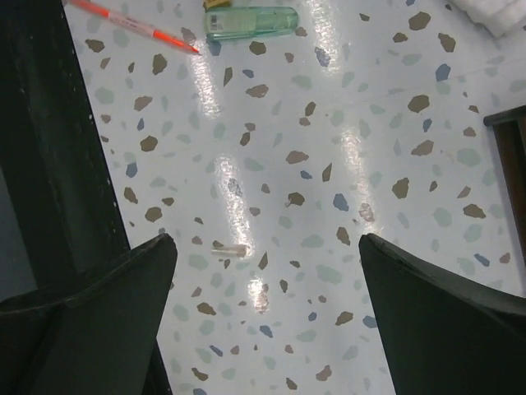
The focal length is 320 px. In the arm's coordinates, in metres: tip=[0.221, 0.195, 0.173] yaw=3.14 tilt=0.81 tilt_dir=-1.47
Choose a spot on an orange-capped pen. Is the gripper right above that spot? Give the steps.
Orange-capped pen: pixel (112, 16)
Spot straight below the gripper: (286, 208)
Gap right in the image ≈ -0.170 m
Gap up in the image ≈ 0.187 m
Image right, in the arm's axes = (cos(yaw), sin(yaw)) = (cos(3.14), sin(3.14)) = (-1.000, 0.002)
Image up, in the arm's axes = (-sin(yaw), cos(yaw)) = (-0.002, -1.000)
Move = gap right · image right + gap up · image up = -0.170 · (-1.000, 0.002) + 0.187 · (-0.002, -1.000) = (0.170, -0.187) m
New position = tip + move = (0.221, 0.195) + (0.170, -0.187) = (0.391, 0.008) m
Length of the move = √(0.170² + (-0.187)²) = 0.253 m
Lined up (within 0.02 m)? 0.253 ≥ 0.02, so no
